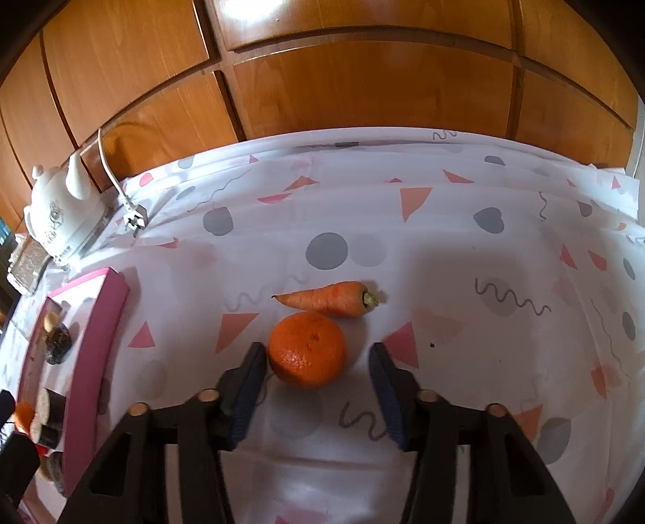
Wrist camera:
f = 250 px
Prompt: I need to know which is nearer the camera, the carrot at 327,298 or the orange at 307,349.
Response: That would be the orange.

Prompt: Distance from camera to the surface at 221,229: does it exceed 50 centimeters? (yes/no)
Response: no

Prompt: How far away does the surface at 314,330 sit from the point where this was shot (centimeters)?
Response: Maybe 10.9 centimeters.

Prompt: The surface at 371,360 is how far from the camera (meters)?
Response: That's 0.110 meters.

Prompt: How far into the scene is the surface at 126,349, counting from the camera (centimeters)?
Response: The camera is 14.6 centimeters from the surface at 126,349.

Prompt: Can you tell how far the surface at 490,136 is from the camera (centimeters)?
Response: It's 22.5 centimeters away.

